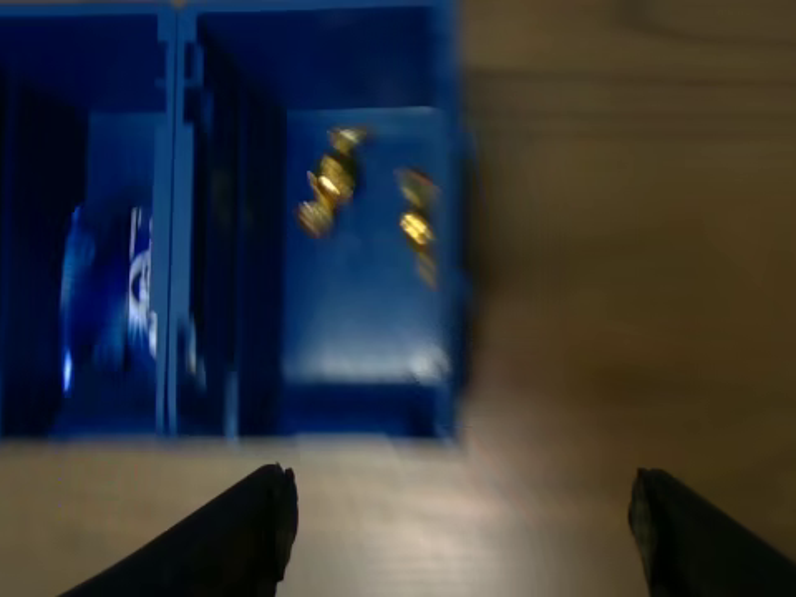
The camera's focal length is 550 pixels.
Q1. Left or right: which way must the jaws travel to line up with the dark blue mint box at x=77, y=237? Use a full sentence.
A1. The dark blue mint box is positioned to the gripper's left.

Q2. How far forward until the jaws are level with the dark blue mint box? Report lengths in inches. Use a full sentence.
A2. Only counting the approach direction, the dark blue mint box is forward of the fingertip plane by 5.6 in.

